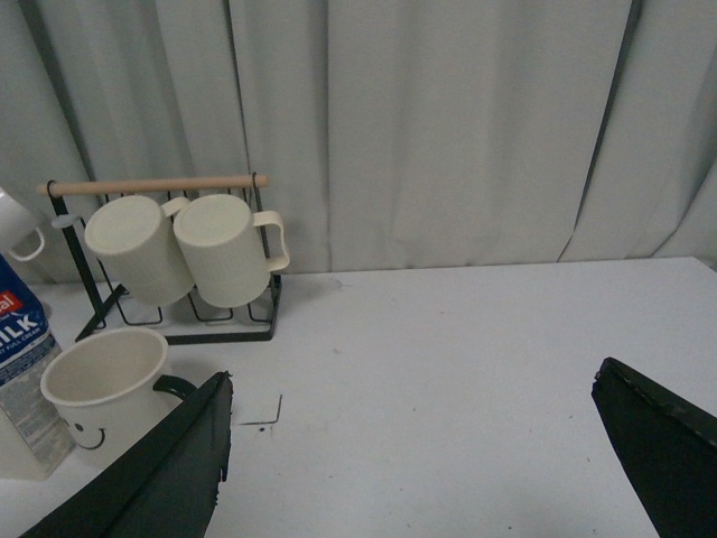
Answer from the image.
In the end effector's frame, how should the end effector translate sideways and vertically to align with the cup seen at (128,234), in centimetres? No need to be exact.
Left 23 centimetres and down 11 centimetres.

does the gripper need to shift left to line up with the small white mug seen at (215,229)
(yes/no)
Yes.

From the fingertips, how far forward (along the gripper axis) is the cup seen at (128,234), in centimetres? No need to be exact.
Around 30 centimetres.

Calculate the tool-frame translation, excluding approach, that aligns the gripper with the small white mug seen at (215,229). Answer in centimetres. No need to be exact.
Left 15 centimetres and down 11 centimetres.

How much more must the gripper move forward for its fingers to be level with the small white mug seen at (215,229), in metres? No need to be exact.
Around 0.31 metres.

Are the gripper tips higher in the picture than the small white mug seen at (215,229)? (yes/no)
No.

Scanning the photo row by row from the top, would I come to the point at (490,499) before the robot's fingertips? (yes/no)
No.

